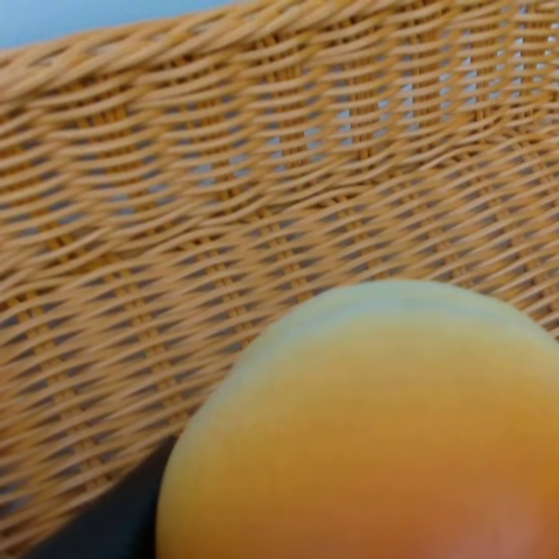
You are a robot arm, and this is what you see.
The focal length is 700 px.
Prompt: Give me the range from the camera to the tan basket at x=550, y=162. Report lengths in centimeters.
Response: 26.7 cm.

Prompt: Gripper needs to go left or right to reach the tan basket at x=550, y=162?
Response: Right.

